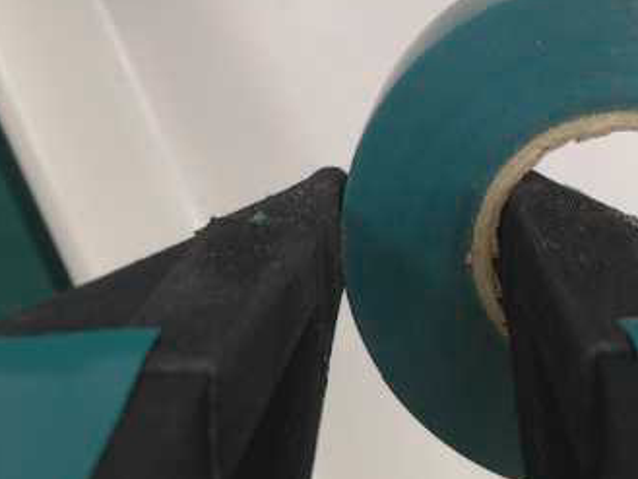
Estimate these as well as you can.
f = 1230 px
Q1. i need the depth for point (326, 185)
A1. 153 mm

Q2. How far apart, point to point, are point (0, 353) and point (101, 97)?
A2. 297 mm

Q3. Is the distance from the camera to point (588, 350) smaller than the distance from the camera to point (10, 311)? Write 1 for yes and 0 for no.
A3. 1

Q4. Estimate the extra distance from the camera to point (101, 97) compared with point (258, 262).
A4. 262 mm

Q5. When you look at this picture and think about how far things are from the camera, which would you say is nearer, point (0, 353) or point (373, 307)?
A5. Point (0, 353)

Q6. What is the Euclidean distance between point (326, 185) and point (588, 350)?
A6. 61 mm

